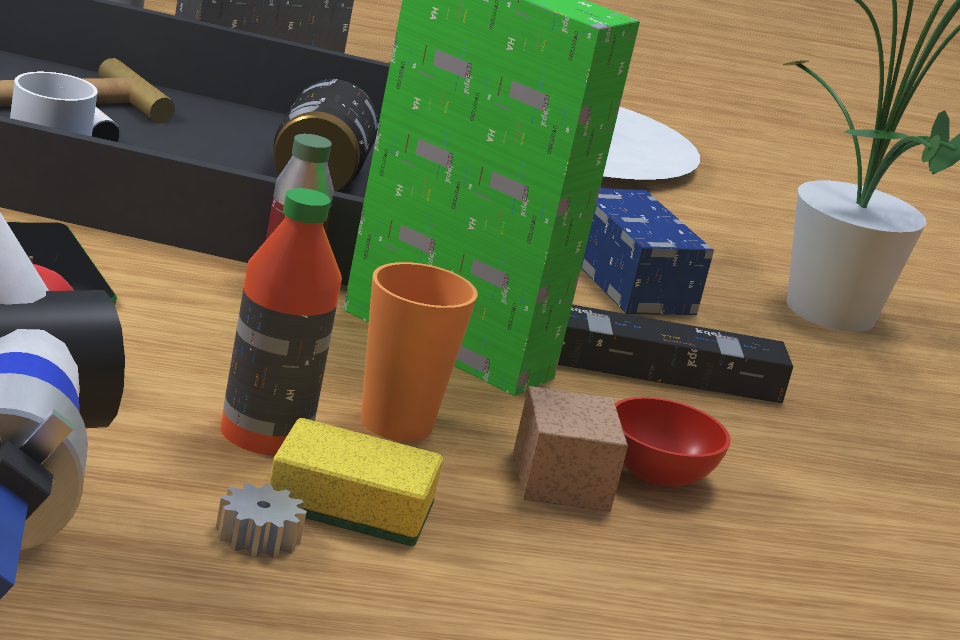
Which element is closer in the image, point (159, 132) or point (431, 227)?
point (431, 227)

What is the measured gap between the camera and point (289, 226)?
53.80 inches

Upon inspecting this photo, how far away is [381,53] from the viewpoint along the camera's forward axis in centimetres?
233.4

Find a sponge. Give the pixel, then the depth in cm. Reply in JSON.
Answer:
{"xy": [357, 480], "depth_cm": 132.5}

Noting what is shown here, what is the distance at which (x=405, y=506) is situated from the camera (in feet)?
4.35

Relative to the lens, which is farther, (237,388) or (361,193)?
(361,193)

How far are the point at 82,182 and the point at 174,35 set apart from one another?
389 mm

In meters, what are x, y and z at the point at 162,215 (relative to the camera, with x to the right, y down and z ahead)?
(-0.263, -0.086, 1.698)

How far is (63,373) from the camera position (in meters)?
1.17

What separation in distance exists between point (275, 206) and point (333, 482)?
377mm

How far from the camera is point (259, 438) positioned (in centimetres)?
140.5

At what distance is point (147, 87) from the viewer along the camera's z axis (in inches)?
77.63

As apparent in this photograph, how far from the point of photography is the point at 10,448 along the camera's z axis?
106.0 cm

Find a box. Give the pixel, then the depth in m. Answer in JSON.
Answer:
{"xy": [495, 166], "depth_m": 1.538}

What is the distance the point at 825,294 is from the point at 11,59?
2.759 feet

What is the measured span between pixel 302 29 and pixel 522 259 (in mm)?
701

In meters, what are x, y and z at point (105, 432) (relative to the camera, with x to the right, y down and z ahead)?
(-0.254, 0.076, 1.393)

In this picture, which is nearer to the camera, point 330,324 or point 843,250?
point 330,324

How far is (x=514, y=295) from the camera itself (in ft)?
5.10
